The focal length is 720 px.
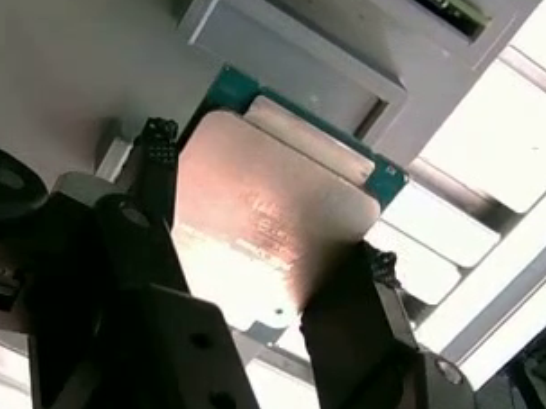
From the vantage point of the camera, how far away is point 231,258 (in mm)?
149

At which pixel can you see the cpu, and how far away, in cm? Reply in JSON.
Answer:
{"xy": [265, 229], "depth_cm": 14.7}

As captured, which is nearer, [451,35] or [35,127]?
[451,35]

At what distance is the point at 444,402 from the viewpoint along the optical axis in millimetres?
109

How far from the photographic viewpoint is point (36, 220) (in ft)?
0.346

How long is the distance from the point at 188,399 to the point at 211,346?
1.2 centimetres

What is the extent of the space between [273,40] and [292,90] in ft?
0.047

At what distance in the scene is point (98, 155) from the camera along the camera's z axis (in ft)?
0.644

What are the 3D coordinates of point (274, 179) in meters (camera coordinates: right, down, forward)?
(0.000, -0.005, 0.142)

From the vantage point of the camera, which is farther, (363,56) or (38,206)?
(363,56)

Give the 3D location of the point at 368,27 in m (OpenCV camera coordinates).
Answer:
(0.023, -0.043, 0.185)

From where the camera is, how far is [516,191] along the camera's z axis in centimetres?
21.9

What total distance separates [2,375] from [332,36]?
0.158 m

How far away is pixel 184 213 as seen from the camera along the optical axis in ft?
0.470

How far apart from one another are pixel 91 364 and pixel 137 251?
18mm

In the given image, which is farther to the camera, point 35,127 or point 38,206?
point 35,127

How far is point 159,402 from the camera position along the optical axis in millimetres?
74

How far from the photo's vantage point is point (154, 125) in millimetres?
144

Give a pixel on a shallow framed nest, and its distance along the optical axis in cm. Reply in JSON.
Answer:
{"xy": [280, 38], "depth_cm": 17.5}
